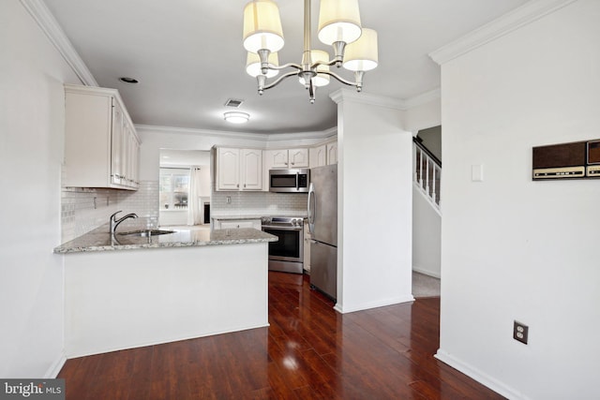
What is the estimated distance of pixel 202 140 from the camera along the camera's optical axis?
215 inches

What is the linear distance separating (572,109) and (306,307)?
2.93 meters

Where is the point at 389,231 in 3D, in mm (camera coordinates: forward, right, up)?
(3646, 1082, -385)

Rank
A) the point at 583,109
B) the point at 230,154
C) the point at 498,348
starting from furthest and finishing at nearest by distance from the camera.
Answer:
1. the point at 230,154
2. the point at 498,348
3. the point at 583,109

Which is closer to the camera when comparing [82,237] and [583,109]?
[583,109]

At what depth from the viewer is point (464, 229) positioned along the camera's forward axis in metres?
2.28

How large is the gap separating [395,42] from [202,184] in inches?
300

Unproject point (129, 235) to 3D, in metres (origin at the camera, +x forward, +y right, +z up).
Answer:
(3.25, -1.83, -0.38)

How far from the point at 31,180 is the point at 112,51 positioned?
128 centimetres

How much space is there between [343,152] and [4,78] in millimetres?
2711

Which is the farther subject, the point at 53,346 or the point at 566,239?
the point at 53,346

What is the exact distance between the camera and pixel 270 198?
19.5ft

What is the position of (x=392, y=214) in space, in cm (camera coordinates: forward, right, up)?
(366, 112, -18)

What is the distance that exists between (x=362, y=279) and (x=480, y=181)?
1.80 meters

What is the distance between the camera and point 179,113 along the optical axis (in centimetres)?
433

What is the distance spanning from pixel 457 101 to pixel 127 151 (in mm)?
3404

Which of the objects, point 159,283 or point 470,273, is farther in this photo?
point 159,283

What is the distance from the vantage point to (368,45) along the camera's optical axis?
168cm

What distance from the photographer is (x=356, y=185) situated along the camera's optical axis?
3439 millimetres

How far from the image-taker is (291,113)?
434 centimetres

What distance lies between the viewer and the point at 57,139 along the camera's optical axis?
2262mm

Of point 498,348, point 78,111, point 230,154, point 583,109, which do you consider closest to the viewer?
point 583,109

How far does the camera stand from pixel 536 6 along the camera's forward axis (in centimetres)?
180
